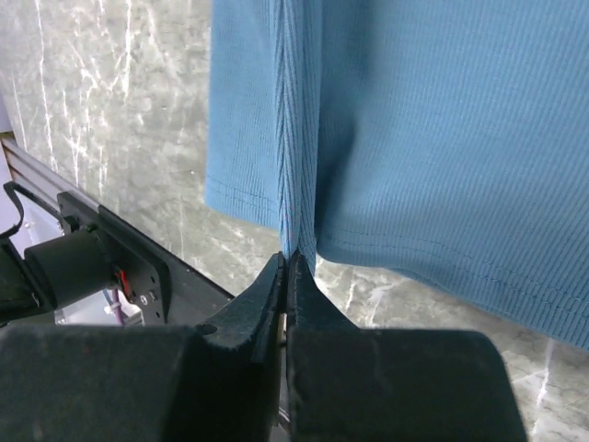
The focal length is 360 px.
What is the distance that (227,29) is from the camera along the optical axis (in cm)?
17.2

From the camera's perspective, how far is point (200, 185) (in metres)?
0.23

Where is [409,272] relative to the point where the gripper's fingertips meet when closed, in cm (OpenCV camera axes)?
(5.1, 0.4, 0.3)

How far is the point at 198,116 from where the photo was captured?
0.692ft

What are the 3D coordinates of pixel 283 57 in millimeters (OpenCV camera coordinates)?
(-7, -61, 136)

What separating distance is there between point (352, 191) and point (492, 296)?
0.07 meters

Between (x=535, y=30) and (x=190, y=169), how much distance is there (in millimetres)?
194

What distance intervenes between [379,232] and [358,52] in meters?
0.07

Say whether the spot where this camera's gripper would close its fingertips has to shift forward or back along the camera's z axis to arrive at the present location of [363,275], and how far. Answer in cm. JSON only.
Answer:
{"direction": "forward", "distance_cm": 2.3}

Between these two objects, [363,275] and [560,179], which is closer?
[560,179]

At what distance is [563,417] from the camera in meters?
0.13

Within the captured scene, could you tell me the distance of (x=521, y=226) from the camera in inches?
4.73

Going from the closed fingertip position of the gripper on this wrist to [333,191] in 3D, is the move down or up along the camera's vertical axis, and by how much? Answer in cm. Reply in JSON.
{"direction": "up", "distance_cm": 3.0}

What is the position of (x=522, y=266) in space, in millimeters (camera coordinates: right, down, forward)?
(76, 16, 123)

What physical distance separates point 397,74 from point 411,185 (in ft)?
0.14

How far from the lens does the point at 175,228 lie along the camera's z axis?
275 mm

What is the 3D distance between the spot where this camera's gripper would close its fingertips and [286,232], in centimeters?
1.3

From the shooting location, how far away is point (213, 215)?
0.23 meters

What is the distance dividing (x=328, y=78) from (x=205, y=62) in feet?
0.27

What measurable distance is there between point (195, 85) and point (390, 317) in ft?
0.53

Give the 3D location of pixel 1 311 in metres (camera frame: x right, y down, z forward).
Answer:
(-0.225, 0.069, 0.267)

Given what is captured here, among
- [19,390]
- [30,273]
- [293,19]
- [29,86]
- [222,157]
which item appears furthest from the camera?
[29,86]

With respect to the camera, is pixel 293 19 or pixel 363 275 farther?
pixel 363 275

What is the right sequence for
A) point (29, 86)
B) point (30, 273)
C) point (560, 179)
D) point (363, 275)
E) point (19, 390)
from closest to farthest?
point (19, 390) → point (560, 179) → point (363, 275) → point (30, 273) → point (29, 86)

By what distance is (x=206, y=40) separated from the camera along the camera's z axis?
0.19 meters

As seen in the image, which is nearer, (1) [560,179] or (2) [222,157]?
(1) [560,179]

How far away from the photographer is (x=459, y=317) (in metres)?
0.15
